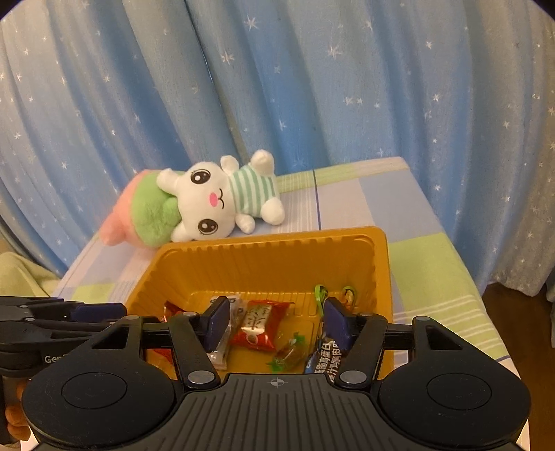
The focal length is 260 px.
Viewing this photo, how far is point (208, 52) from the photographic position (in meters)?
0.398

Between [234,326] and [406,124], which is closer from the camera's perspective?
[234,326]

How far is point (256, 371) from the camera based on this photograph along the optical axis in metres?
0.227

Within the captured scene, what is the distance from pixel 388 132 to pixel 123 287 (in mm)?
578

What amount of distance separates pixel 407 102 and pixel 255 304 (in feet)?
1.728

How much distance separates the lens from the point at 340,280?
0.262 m

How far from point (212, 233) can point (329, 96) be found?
0.343 m

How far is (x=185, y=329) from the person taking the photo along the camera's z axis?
8.2 centimetres

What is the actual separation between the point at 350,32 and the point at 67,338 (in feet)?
1.781

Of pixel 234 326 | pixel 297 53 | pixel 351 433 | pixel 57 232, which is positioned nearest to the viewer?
pixel 351 433

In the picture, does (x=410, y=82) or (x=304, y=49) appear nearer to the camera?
(x=304, y=49)

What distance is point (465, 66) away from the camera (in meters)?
0.360

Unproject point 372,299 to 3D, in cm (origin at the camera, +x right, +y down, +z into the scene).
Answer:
(7.5, 4.6, 19.0)

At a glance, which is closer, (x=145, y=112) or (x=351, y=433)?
(x=351, y=433)

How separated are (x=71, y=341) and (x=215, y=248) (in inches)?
7.91

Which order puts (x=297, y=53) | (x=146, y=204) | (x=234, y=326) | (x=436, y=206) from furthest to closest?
(x=436, y=206) > (x=297, y=53) > (x=146, y=204) > (x=234, y=326)

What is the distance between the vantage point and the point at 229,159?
37.7 centimetres

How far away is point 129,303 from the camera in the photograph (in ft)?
0.847

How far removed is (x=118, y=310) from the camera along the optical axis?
7.91 inches

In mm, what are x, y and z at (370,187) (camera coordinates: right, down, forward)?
(152, -85, 397)

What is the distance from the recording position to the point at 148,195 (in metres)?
0.378

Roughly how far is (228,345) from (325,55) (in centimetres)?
49.3

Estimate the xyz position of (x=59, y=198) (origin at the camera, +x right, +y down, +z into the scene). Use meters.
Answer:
(-0.776, -0.151, 0.680)
